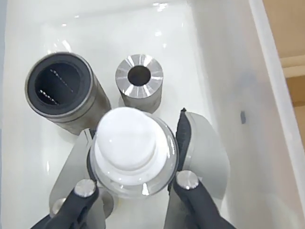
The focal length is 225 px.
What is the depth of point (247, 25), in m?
0.14
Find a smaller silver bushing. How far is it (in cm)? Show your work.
Position in the image: (139, 80)
Endpoints: (115, 79), (161, 85)
Span in the image = √((161 − 115)² + (85 − 79)²) = 46 px
True span ≈ 3.7 cm
Depth = focal length × true span / span in the image = 225 × 3.7 / 46 = 18.1 cm
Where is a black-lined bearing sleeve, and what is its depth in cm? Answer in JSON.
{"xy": [65, 93], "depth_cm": 20.2}
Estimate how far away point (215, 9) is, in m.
0.19
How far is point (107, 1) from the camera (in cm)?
23.4
